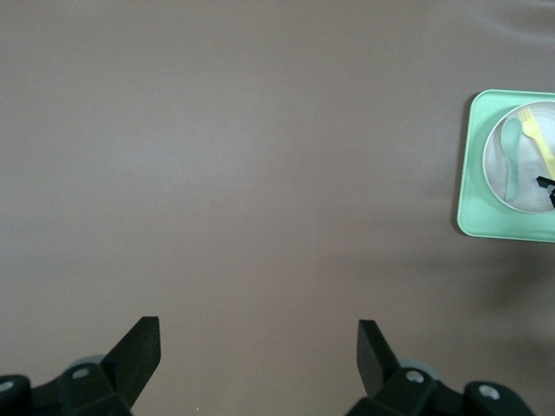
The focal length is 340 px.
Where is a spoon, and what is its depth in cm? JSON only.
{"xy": [512, 130], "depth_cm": 60.7}
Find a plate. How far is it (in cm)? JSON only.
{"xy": [532, 199], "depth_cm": 60.8}
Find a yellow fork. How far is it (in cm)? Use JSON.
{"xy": [531, 127], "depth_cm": 60.2}
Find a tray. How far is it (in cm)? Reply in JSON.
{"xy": [484, 216], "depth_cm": 62.4}
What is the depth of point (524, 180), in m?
0.609
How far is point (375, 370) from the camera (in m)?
0.121
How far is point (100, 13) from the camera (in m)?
0.625
